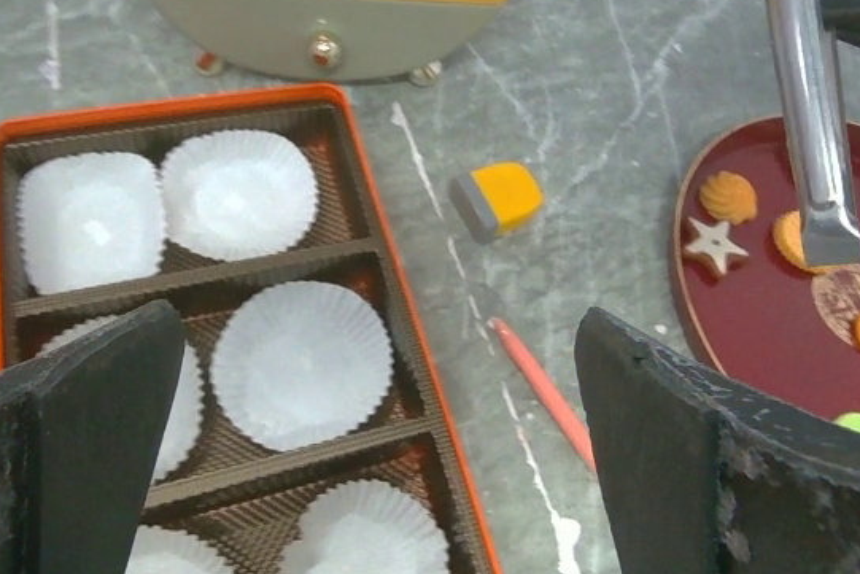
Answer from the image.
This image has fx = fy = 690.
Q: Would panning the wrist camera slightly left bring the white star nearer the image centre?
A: no
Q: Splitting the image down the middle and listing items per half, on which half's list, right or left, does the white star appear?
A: right
